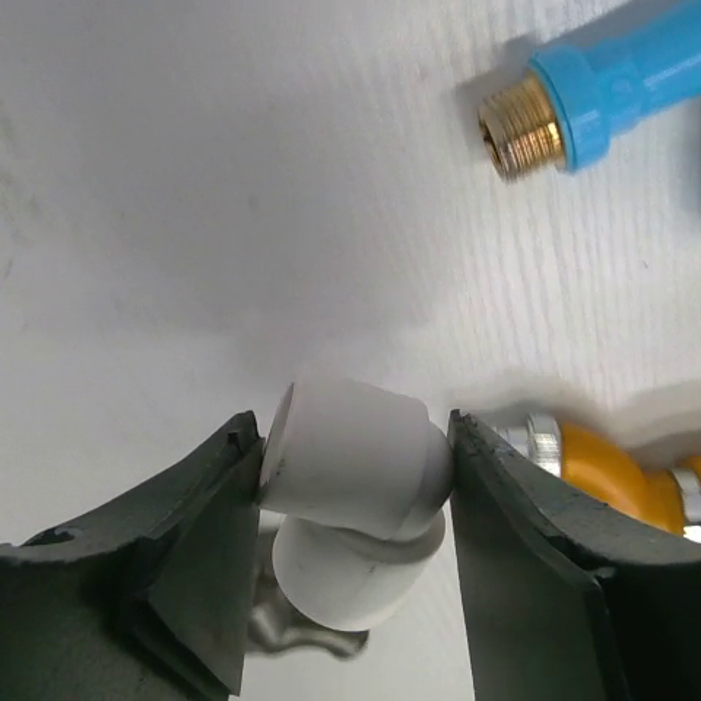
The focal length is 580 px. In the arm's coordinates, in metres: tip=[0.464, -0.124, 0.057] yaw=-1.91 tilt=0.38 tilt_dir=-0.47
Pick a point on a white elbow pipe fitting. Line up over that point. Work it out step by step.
White elbow pipe fitting: at (355, 468)
Where the gripper would land: (359, 425)
Offset right in the picture ~ -0.002 m
Offset up in the picture ~ 0.013 m, after correcting for the viewing angle (in raw pixels, the point is below the landing spot)
Picture right, in the arm's axes = (cos(yaw), sin(yaw)) = (cos(-1.91), sin(-1.91)) = (-0.333, -0.943)
Picture up, in the arm's axes = (-sin(yaw), cos(yaw)) = (0.943, -0.333)
Move = offset right * picture right + offset up * picture up = -0.002 * (-0.333, -0.943) + 0.013 * (0.943, -0.333) = (0.013, -0.002) m
New position = tip + move = (0.464, -0.124) + (0.013, -0.002) = (0.477, -0.126) m
Length of the move = sqrt(0.013**2 + (-0.002)**2) = 0.013 m
Already lined up (within 0.02 m)? 0.013 < 0.02, so yes
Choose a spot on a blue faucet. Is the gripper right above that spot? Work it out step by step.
Blue faucet: at (669, 73)
Where the gripper would land: (359, 425)
Offset right in the picture ~ 0.067 m
Offset up in the picture ~ 0.082 m
Picture right, in the arm's axes = (cos(yaw), sin(yaw)) = (cos(-1.91), sin(-1.91)) = (-0.333, -0.943)
Picture up, in the arm's axes = (-sin(yaw), cos(yaw)) = (0.943, -0.333)
Move = offset right * picture right + offset up * picture up = 0.067 * (-0.333, -0.943) + 0.082 * (0.943, -0.333) = (0.055, -0.090) m
New position = tip + move = (0.464, -0.124) + (0.055, -0.090) = (0.519, -0.214) m
Length of the move = sqrt(0.055**2 + (-0.090)**2) = 0.105 m
Lined up (within 0.02 m)? 0.105 >= 0.02, so no
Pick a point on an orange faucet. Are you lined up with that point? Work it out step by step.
Orange faucet: at (691, 494)
Where the gripper would land: (359, 425)
Offset right in the picture ~ 0.108 m
Offset up in the picture ~ -0.041 m
Picture right, in the arm's axes = (cos(yaw), sin(yaw)) = (cos(-1.91), sin(-1.91)) = (-0.333, -0.943)
Picture up, in the arm's axes = (-sin(yaw), cos(yaw)) = (0.943, -0.333)
Move = offset right * picture right + offset up * picture up = 0.108 * (-0.333, -0.943) + (-0.041) * (0.943, -0.333) = (-0.075, -0.088) m
New position = tip + move = (0.464, -0.124) + (-0.075, -0.088) = (0.389, -0.212) m
Length of the move = sqrt((-0.075)**2 + (-0.088)**2) = 0.116 m
Lined up (within 0.02 m)? 0.116 >= 0.02, so no
